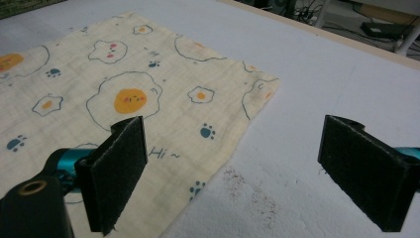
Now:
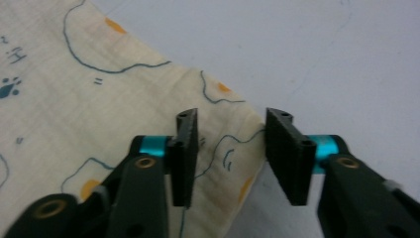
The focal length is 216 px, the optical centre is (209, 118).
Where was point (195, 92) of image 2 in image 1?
[240, 68]
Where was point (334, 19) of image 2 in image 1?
[300, 46]
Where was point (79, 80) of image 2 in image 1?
[186, 62]
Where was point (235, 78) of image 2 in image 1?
[257, 64]
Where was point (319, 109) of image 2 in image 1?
[296, 75]
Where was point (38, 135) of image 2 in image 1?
[172, 79]
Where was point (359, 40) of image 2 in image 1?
[312, 54]
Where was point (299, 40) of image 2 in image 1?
[285, 53]
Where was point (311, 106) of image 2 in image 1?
[293, 74]
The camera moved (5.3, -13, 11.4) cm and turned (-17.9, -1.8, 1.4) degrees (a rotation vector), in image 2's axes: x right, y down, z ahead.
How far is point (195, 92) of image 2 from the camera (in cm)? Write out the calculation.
Same point in image 1: (240, 68)
Lens distortion: small
Without the rotation = (240, 68) rotated by (17.9, 1.8, -1.4) degrees = (249, -13)
Parallax in y = -13 - 92 = -105 px
Pixels from centre = -13 - 118 = -131 px
Depth = (focal length * move down - pixels from centre * move ahead) / parallax = (216 * (-13) - (-131) * 11.4) / (-105) = (-2808 - (-1493.4)) / (-105) = -1314.6 / (-105) = 12.5 cm
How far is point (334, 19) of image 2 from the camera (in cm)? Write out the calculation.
Same point in image 1: (300, 46)
Lens distortion: small
Without the rotation = (300, 46) rotated by (17.9, 1.8, -1.4) degrees = (323, -46)
Parallax in y = -46 - 19 = -65 px
Pixels from centre = -46 - 118 = -164 px
Depth = (focal length * move down - pixels from centre * move ahead) / parallax = (216 * (-13) - (-164) * 11.4) / (-65) = (-2808 - (-1869.6)) / (-65) = -938.4 / (-65) = 14.4 cm
